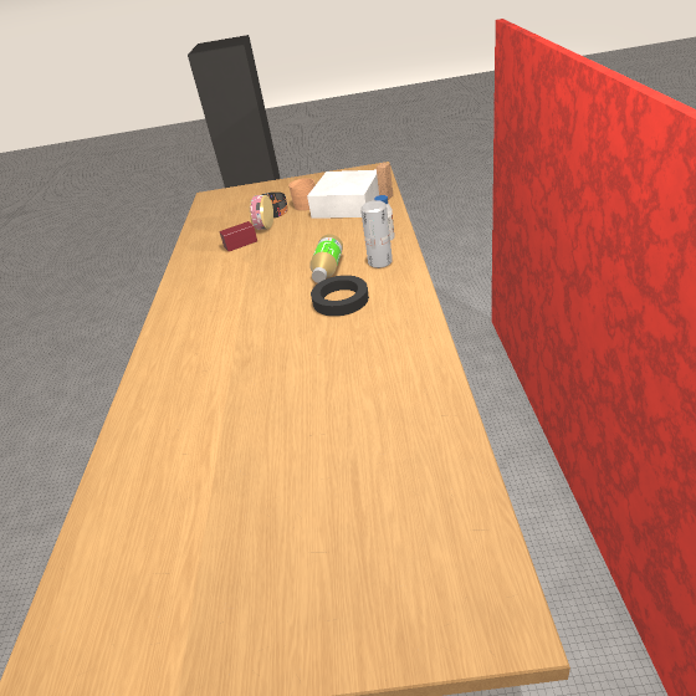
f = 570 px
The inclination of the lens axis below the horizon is 37°.
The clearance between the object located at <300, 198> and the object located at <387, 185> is 16.8 centimeters.
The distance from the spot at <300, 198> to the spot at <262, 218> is 14.3 centimeters.
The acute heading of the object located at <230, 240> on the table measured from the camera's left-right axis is 29°.
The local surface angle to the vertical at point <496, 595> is 90°.
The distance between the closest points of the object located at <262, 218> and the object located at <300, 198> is 6.9 centimeters.
